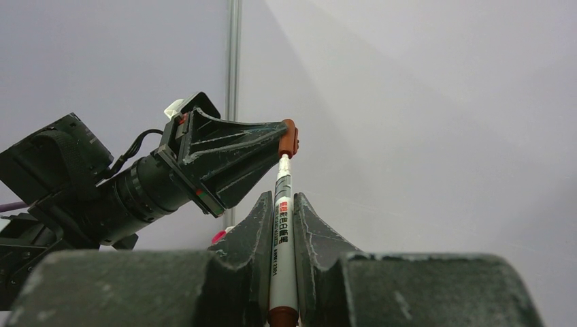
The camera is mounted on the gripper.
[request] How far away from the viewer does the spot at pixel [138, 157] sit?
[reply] Approx. 73.2 centimeters
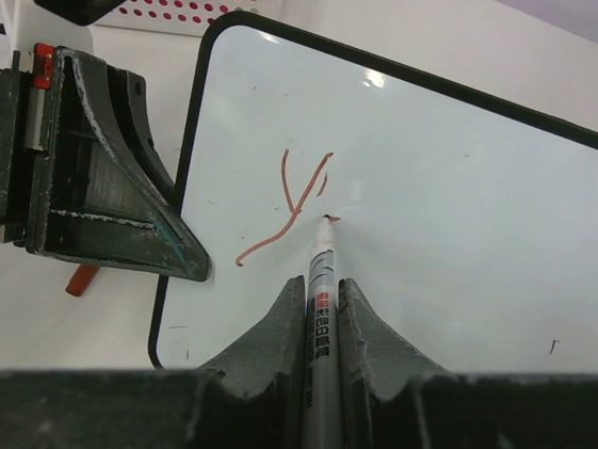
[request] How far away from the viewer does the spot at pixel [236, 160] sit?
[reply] Approx. 22.0 centimeters
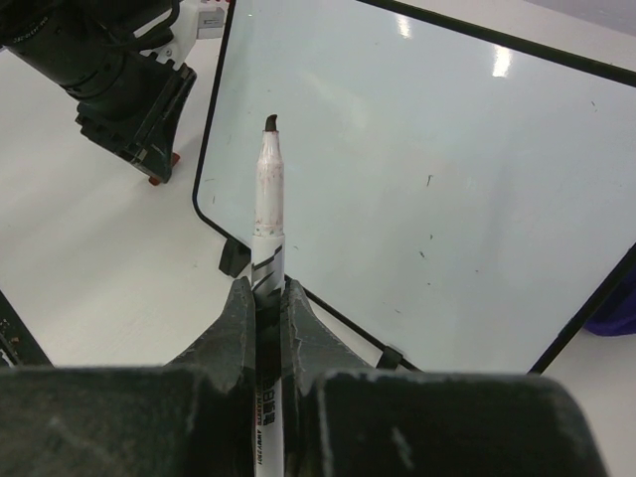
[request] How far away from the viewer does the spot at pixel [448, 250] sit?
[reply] Approx. 27.2 centimeters
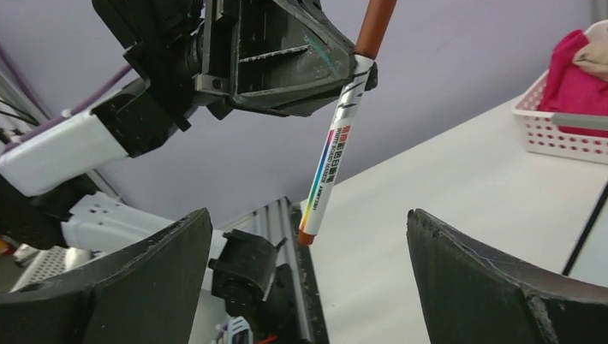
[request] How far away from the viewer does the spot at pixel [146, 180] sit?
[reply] Approx. 75.4 centimeters
